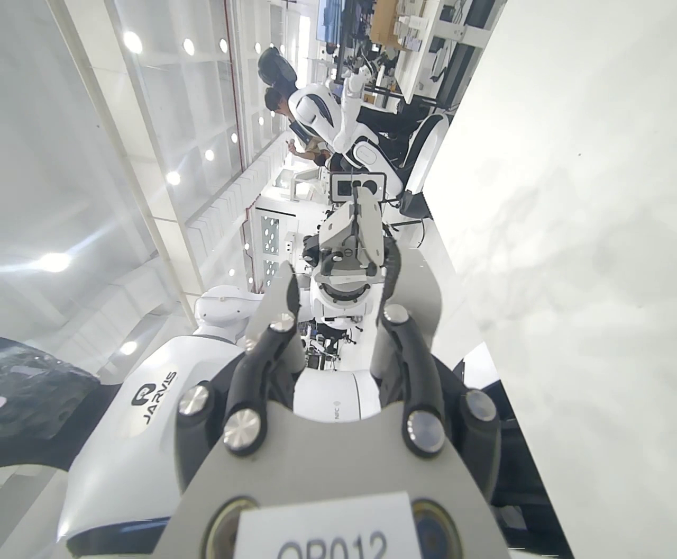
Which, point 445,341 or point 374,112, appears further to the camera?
point 374,112

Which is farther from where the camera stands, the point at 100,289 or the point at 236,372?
the point at 100,289

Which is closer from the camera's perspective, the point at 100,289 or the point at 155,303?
the point at 100,289

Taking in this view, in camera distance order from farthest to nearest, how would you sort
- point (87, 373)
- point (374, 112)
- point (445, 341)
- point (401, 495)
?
point (374, 112) > point (445, 341) > point (87, 373) > point (401, 495)

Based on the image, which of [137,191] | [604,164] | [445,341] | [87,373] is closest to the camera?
[604,164]

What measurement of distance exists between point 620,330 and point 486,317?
0.431ft

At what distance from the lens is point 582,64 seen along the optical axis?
0.230 metres

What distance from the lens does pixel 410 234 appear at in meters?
2.754

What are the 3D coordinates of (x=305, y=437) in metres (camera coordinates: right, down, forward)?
(-0.009, 0.042, 0.058)

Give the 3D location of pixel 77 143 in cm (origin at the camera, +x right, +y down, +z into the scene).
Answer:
(-316.7, -146.3, 277.7)

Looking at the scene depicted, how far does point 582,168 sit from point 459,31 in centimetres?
138.4

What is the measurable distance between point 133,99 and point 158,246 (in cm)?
215.9

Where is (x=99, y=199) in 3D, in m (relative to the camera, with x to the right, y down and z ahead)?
(-3.338, -0.907, 3.201)

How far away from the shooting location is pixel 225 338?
542 mm

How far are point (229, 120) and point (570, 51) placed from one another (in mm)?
6028

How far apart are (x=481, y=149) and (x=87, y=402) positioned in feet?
2.512

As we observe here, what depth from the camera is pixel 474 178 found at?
0.377 meters

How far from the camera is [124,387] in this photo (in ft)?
1.235

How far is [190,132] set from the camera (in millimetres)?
4127

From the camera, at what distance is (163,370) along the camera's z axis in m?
0.389

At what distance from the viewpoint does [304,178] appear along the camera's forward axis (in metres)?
5.608

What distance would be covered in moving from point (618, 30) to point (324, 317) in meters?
0.420

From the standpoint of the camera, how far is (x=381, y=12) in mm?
1244
